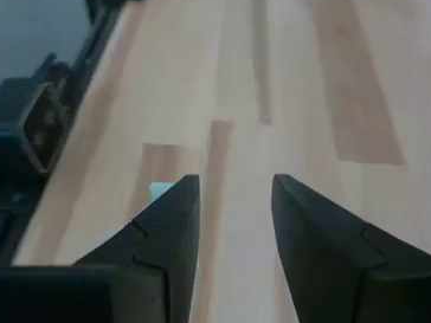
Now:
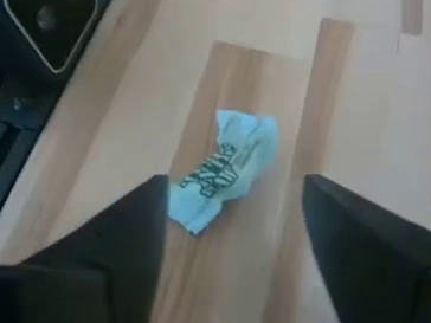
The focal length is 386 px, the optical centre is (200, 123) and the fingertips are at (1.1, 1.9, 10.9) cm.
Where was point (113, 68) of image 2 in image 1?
[79, 167]
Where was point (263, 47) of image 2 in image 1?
[175, 143]
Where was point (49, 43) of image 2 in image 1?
[41, 154]
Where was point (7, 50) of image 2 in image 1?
[15, 160]
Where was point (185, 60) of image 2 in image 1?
[127, 157]
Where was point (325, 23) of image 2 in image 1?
[213, 123]
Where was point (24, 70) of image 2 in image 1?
[21, 174]
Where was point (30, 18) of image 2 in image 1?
[31, 139]
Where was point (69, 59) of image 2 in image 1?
[50, 164]
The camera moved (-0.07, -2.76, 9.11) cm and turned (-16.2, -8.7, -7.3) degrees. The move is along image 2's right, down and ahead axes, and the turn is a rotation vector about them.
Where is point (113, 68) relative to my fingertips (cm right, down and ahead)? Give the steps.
Match in image 1: (79, 167)
Lens distortion: small
Corrected for the turn = (79, 167) rotated by (16.2, 8.7, 7.3) degrees = (142, 46)
Parallax in x = 142 - 113 = 29 px
Pixels from centre = 142 - 200 = -58 px
Depth = (focal length * move right - pixels from centre * move ahead) / parallax = (386 * (-0.07) - (-58) * 9.11) / 29 = (-27.02 - (-528.38)) / 29 = 501.36 / 29 = 17.3 cm
Right of the camera = (x - centre x) * depth / focal length = (113 - 200) * 17.3 / 386 = -3.9 cm
Down from the camera = (y - centre y) * depth / focal length = (68 - 123) * 17.3 / 386 = -2.5 cm
From the fingertips = (right, down, depth) - fingertips = (-3.9, -2.5, 17.3) - (1.1, 1.9, 10.9) = (-5.0, -4.4, 6.4) cm
Between the fingers? no
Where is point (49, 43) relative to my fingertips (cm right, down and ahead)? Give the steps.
Match in image 1: (41, 154)
Lens distortion: small
Corrected for the turn = (41, 154) rotated by (16.2, 8.7, 7.3) degrees = (108, 28)
Parallax in x = 108 - 49 = 59 px
Pixels from centre = 108 - 200 = -92 px
Depth = (focal length * move right - pixels from centre * move ahead) / parallax = (386 * (-0.07) - (-92) * 9.11) / 59 = (-27.02 - (-838.12)) / 59 = 811.1 / 59 = 13.7 cm
Right of the camera = (x - centre x) * depth / focal length = (49 - 200) * 13.7 / 386 = -5.4 cm
Down from the camera = (y - centre y) * depth / focal length = (43 - 123) * 13.7 / 386 = -2.8 cm
From the fingertips = (right, down, depth) - fingertips = (-5.4, -2.8, 13.7) - (1.1, 1.9, 10.9) = (-6.5, -4.7, 2.8) cm
Between the fingers? no
